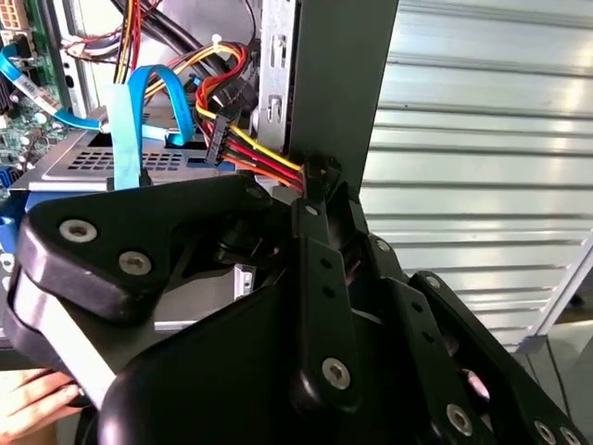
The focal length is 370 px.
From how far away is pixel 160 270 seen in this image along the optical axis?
0.237ft

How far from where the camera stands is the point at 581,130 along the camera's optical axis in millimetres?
373

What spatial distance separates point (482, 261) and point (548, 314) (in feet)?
0.607

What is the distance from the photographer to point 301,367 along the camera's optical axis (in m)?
0.063

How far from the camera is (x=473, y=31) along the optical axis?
306 millimetres

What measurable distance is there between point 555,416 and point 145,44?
0.305m

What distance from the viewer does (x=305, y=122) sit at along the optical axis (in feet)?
0.493

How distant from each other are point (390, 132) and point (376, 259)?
255 mm

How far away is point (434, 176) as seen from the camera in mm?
380

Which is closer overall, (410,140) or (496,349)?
(496,349)

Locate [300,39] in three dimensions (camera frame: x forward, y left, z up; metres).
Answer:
(0.133, -0.002, 0.066)

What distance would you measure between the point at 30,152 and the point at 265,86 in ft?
0.807

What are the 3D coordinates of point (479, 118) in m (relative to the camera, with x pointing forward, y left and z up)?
(0.350, -0.177, 0.099)

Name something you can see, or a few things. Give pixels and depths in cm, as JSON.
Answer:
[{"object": "blue data ribbon", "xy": [125, 120], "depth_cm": 11.5}]

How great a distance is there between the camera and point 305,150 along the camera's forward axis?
0.514 feet

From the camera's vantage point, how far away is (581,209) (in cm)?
43.4

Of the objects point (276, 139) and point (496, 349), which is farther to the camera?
point (276, 139)

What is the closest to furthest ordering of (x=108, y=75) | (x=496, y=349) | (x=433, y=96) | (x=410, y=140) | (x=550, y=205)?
(x=496, y=349) < (x=108, y=75) < (x=433, y=96) < (x=410, y=140) < (x=550, y=205)
